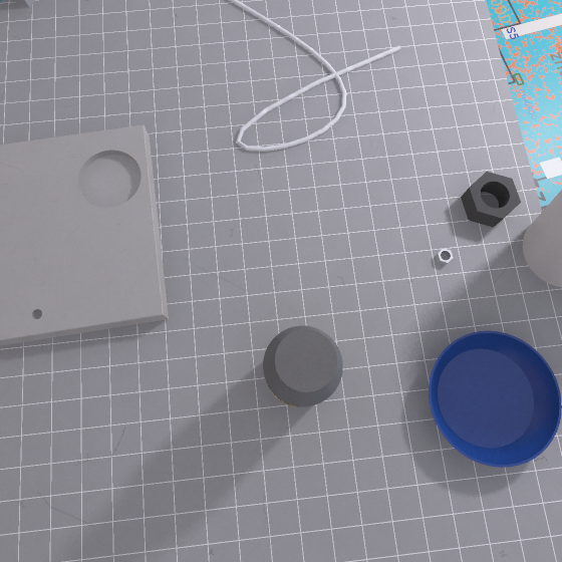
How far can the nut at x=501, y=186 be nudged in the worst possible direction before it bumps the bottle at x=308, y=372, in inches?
6
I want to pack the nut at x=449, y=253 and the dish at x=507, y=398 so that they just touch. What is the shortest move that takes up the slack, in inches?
2
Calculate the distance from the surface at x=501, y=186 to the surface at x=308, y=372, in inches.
8
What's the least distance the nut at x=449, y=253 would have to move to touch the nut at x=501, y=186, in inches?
1
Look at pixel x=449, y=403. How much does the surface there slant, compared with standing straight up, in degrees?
90
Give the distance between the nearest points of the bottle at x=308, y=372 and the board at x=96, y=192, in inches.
3
